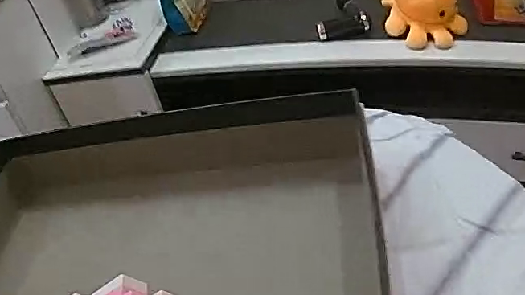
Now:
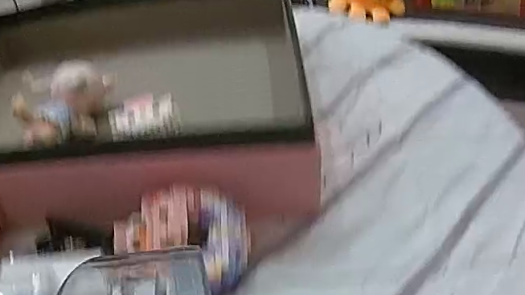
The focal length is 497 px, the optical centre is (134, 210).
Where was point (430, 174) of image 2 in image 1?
out of view
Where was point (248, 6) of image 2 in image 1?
[314, 134]
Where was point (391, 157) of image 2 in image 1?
out of view
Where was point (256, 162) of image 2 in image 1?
out of view
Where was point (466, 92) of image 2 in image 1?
out of view
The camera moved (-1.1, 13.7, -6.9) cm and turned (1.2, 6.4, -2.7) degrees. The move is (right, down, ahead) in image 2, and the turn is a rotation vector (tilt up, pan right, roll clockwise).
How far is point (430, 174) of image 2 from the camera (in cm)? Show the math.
In image 1: out of view, so can't triangulate
Depth by eye ≈ 24.7 cm
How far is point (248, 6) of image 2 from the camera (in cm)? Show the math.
In image 1: (314, 134)
Lens distortion: too large to triangulate
Depth by eye ≈ 39.9 cm
